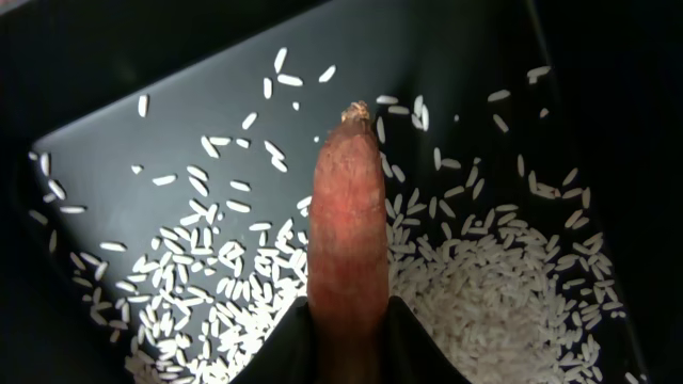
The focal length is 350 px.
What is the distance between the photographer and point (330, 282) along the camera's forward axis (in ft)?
0.25

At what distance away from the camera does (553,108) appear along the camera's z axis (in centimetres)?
10.6

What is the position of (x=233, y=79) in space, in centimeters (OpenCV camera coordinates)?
(-3.3, -3.3, 10.1)

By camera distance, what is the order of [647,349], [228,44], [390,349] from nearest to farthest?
[390,349], [228,44], [647,349]

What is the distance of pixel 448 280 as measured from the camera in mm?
115

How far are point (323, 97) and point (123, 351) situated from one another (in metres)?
0.11

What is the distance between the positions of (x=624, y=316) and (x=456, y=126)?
0.09 m

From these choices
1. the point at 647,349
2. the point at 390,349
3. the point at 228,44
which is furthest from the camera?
the point at 647,349

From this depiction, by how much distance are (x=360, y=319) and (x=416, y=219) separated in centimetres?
4.4

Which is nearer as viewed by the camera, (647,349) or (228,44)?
(228,44)

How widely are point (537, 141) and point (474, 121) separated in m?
0.02

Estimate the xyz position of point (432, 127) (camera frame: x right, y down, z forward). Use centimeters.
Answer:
(2.7, -2.0, 10.6)

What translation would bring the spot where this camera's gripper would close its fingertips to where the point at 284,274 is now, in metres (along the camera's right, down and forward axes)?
(-0.019, -0.007, 0.018)

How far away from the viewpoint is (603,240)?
114 millimetres

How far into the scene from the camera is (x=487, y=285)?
11.6 cm

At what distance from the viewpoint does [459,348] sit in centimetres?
12.1

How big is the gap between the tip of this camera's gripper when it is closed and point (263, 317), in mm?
34

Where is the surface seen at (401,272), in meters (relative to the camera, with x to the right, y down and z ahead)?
(0.019, 0.026, 0.114)

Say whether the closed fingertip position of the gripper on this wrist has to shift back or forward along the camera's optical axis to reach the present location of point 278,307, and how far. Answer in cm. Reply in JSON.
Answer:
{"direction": "forward", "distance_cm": 2.0}

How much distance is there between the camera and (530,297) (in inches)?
4.63

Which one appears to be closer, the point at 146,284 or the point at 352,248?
the point at 352,248

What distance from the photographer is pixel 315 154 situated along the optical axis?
0.347 feet

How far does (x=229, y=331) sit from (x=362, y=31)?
105 mm

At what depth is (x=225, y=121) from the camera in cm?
10.4

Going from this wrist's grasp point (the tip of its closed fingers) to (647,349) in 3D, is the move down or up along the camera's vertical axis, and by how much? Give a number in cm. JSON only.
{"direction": "down", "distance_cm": 2.2}

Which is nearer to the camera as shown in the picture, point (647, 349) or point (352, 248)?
point (352, 248)

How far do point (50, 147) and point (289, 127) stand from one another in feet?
0.24
